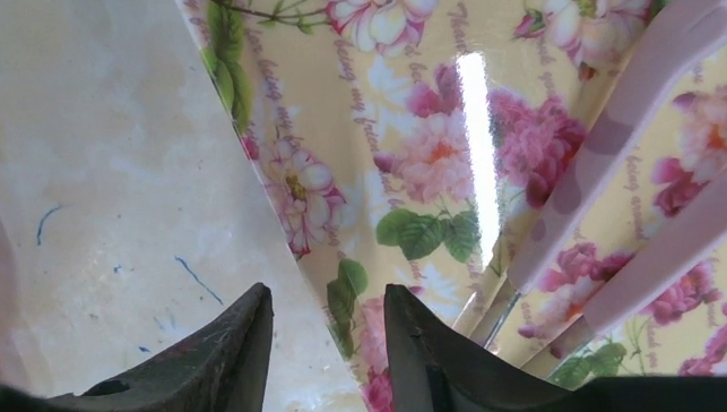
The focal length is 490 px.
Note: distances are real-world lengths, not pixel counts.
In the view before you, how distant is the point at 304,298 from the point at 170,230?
5.4 centimetres

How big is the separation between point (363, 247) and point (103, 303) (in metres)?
0.098

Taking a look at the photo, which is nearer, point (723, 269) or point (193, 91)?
point (193, 91)

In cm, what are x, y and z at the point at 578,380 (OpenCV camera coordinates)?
(8.7, 7.1, 19.9)

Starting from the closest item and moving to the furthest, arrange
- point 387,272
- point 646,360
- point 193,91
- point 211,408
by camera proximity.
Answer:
point 211,408
point 193,91
point 387,272
point 646,360

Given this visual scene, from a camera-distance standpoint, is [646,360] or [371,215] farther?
[646,360]

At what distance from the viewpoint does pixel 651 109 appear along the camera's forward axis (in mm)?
141

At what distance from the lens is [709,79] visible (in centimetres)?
15.6

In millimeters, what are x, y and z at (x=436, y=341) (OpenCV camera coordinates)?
(15, 27, 98)

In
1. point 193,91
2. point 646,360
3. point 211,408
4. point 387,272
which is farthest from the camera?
point 646,360

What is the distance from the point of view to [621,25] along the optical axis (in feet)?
0.490

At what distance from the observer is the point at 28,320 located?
0.174m

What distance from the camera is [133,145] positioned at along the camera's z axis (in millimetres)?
154

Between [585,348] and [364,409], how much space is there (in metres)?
0.091

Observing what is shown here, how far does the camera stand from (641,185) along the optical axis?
0.168 m

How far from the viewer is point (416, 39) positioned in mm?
149

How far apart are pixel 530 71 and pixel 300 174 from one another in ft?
0.259

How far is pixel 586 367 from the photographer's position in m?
0.196

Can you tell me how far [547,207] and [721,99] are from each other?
6.3cm

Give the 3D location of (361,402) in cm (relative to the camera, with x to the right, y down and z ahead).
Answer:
(-0.1, 8.1, 19.8)

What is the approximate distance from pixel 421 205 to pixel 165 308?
0.330 feet

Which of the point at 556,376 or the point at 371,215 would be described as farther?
the point at 556,376

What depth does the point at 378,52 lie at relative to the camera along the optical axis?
15.0 cm
